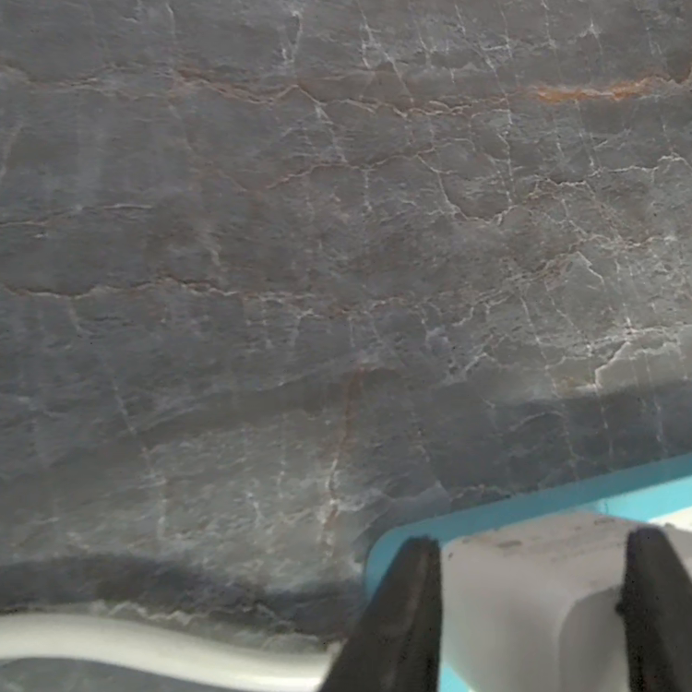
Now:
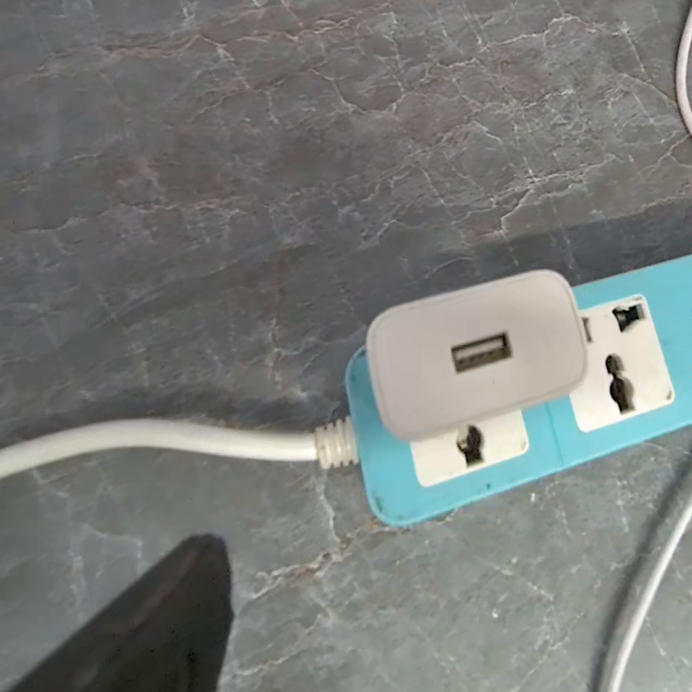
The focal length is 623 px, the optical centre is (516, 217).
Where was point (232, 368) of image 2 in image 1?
[275, 521]
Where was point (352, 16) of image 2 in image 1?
[468, 104]
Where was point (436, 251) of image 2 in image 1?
[526, 399]
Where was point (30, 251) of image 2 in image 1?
[34, 321]
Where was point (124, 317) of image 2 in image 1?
[145, 433]
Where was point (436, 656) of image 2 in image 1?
out of view
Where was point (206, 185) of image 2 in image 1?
[277, 273]
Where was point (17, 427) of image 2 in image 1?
out of view
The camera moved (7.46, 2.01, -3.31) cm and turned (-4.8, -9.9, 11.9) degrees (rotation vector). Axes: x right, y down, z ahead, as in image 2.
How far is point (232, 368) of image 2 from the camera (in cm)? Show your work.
Same point in image 1: (275, 521)
Lens distortion: small, but non-square pixels can throw off triangulation
Estimated depth ≈ 20.3 cm
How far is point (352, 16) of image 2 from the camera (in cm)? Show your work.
Same point in image 1: (468, 104)
Lens distortion: small, but non-square pixels can throw off triangulation
Estimated depth ≈ 24.3 cm
